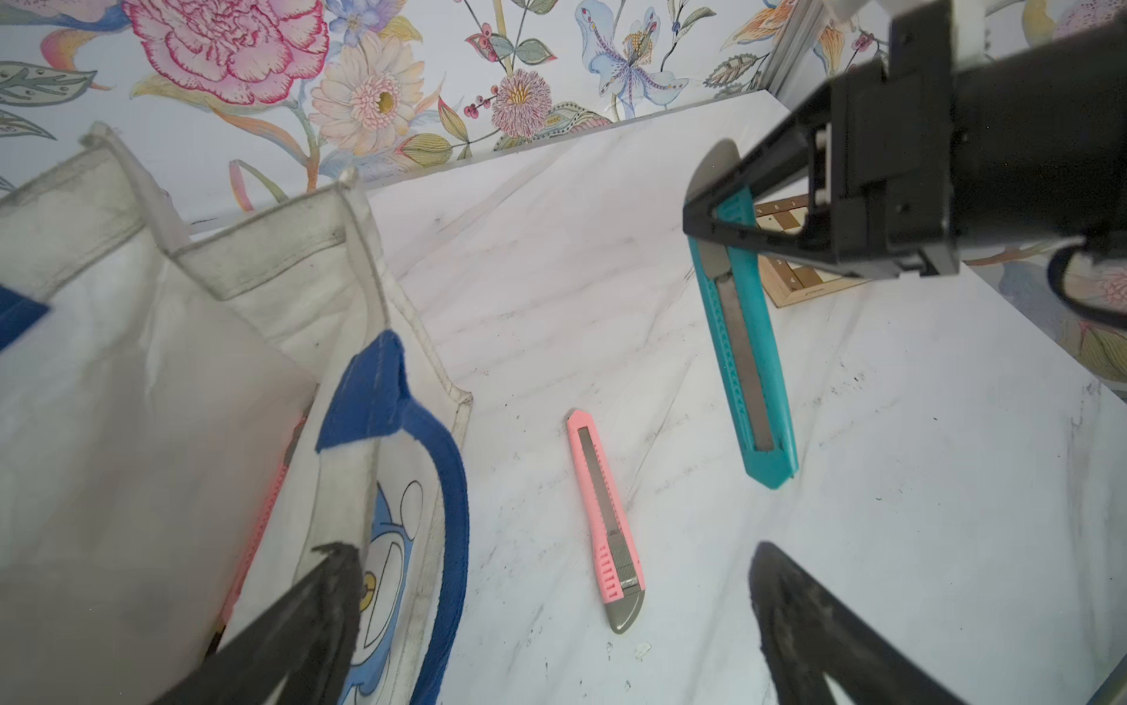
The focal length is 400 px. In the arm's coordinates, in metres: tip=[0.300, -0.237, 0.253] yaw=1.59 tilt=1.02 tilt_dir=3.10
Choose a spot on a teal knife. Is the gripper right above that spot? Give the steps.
Teal knife: at (748, 366)
Where the gripper would land: (530, 592)
Error right in the image ~ 0.101 m
Error up in the image ~ 0.086 m
Image right, in the arm's axes = (cos(yaw), sin(yaw)) = (cos(1.59), sin(1.59)) = (-0.019, 1.000)
Image up, in the arm's axes = (-sin(yaw), cos(yaw)) = (-1.000, -0.019)
Move = error right * image right + error up * image up = 0.101 * (-0.019, 1.000) + 0.086 * (-1.000, -0.019) = (-0.088, 0.099) m
New position = tip + move = (0.300, -0.237) + (-0.088, 0.099) = (0.212, -0.138) m
Distance to move = sqrt((-0.088)**2 + 0.099**2) = 0.132 m
Lined up (within 0.02 m)? 0.132 >= 0.02, so no
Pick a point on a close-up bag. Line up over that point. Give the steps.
Close-up bag: at (122, 457)
Where the gripper would land: (530, 592)
Error right in the image ~ -0.209 m
Error up in the image ~ 0.052 m
Image right, in the arm's axes = (cos(yaw), sin(yaw)) = (cos(1.59), sin(1.59)) = (-0.019, 1.000)
Image up, in the arm's axes = (-sin(yaw), cos(yaw)) = (-1.000, -0.019)
Move = error right * image right + error up * image up = -0.209 * (-0.019, 1.000) + 0.052 * (-1.000, -0.019) = (-0.048, -0.210) m
New position = tip + move = (0.300, -0.237) + (-0.048, -0.210) = (0.252, -0.447) m
Distance to move = sqrt((-0.048)**2 + (-0.210)**2) = 0.215 m
Lined up before the move (within 0.02 m)? 0.215 >= 0.02, so no
